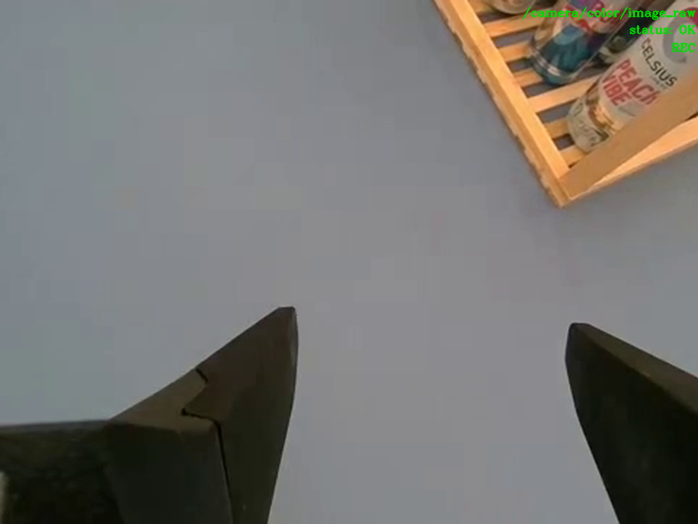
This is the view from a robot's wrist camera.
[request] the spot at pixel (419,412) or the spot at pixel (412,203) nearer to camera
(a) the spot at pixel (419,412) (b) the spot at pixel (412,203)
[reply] (a) the spot at pixel (419,412)
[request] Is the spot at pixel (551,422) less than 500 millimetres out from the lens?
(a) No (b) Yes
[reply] (b) Yes
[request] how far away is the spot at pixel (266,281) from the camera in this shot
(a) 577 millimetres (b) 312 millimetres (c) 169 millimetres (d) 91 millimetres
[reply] (b) 312 millimetres
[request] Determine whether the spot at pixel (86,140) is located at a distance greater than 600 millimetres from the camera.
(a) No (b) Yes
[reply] (a) No
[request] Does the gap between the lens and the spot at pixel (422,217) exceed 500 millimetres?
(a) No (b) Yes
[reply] (a) No
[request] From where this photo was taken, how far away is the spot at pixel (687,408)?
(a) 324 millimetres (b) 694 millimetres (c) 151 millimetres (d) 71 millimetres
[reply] (d) 71 millimetres
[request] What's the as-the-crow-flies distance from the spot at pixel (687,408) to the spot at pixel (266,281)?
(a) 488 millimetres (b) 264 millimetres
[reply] (b) 264 millimetres
